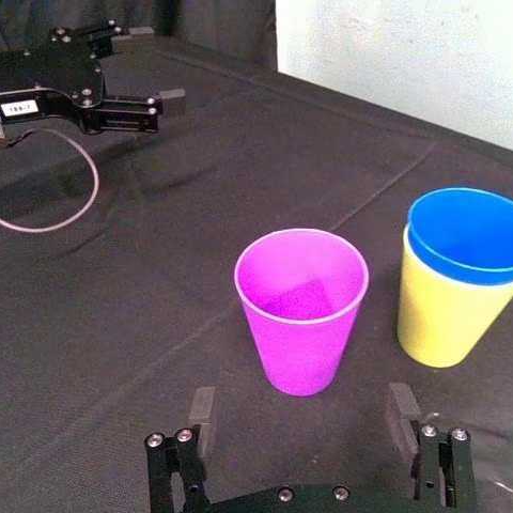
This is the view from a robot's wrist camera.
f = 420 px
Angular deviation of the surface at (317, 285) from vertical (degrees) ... 3°
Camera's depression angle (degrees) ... 43°
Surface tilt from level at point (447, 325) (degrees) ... 83°
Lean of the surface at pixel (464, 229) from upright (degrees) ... 10°
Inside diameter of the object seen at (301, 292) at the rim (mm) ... 60 mm
